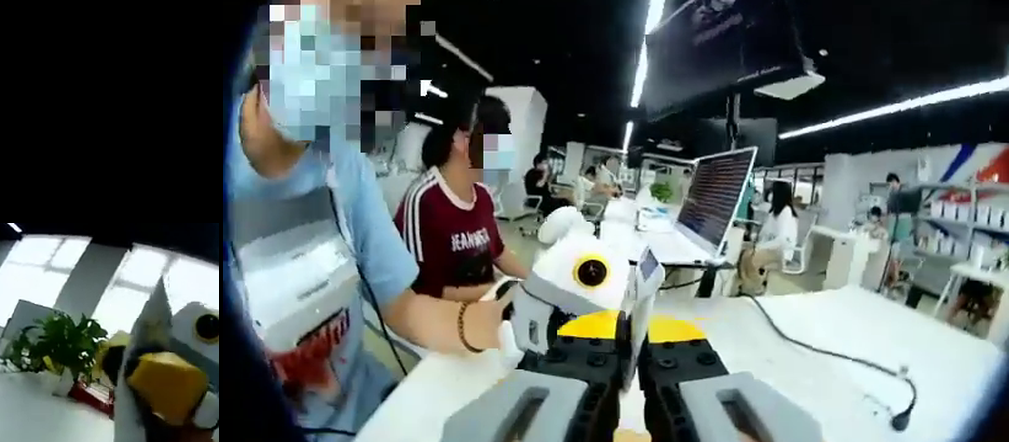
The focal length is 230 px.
Input: What's the distance from my viewpoint to the surface at x=78, y=397? Reply in plain English.
Output: The surface at x=78, y=397 appears at a camera distance of 3.4 feet.
Input: What's the distance from my viewpoint to the surface at x=6, y=390? Reply in plain English.
Output: The surface at x=6, y=390 appears at a camera distance of 2.1 feet.
Input: What's the distance from my viewpoint to the surface at x=14, y=265? Reply in plain English.
Output: The surface at x=14, y=265 appears at a camera distance of 12.2 feet.
